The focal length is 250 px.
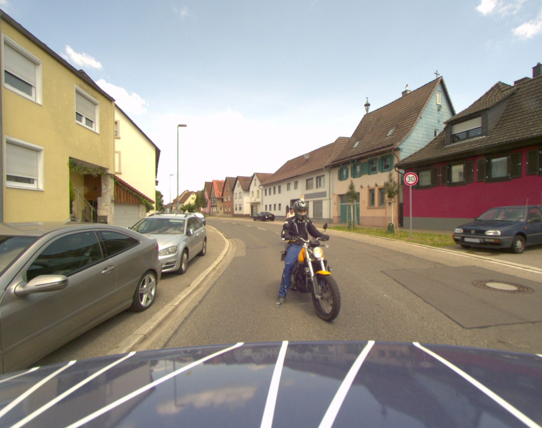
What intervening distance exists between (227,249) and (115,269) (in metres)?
8.24

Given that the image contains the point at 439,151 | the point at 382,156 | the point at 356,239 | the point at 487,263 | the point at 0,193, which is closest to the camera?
the point at 487,263

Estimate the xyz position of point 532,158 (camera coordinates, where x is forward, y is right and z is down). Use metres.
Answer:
(10.65, 11.78, -2.50)

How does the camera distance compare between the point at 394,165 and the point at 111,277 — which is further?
the point at 394,165

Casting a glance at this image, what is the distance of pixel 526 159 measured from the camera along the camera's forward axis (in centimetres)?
1087

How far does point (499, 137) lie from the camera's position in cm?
1187

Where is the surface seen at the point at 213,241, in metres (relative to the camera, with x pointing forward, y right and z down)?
(14.63, -3.17, 1.57)

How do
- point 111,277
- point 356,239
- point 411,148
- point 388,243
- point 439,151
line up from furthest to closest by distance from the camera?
point 411,148
point 439,151
point 356,239
point 388,243
point 111,277

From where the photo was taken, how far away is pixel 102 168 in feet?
39.2

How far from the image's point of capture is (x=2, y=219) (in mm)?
7372

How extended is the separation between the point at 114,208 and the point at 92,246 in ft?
40.1

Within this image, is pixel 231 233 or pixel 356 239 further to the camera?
pixel 231 233

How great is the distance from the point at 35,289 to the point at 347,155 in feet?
80.0

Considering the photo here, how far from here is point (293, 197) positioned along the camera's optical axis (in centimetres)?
3518

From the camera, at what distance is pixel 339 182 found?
82.3ft

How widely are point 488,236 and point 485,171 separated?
7.54 metres

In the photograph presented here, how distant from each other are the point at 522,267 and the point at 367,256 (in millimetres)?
3917

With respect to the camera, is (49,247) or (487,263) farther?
(487,263)

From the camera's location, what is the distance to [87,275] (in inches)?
126

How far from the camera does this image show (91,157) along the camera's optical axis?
1113 centimetres

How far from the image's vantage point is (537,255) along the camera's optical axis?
7278mm

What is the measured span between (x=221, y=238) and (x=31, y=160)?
32.4 ft

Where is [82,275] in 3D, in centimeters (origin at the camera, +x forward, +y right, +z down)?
(320, -224, 74)
